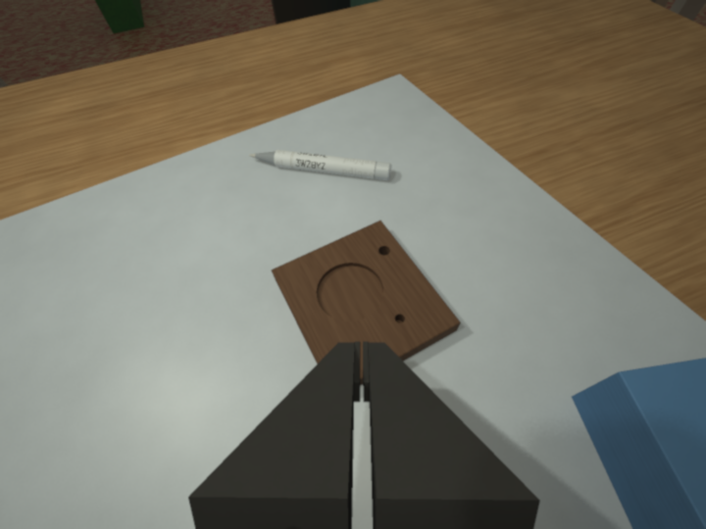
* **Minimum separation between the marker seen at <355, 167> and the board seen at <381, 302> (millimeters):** 44 millimeters
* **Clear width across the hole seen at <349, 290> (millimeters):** 38 millimeters
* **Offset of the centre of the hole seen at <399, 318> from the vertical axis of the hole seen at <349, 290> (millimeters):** 32 millimeters
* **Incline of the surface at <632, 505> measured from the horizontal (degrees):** 90°
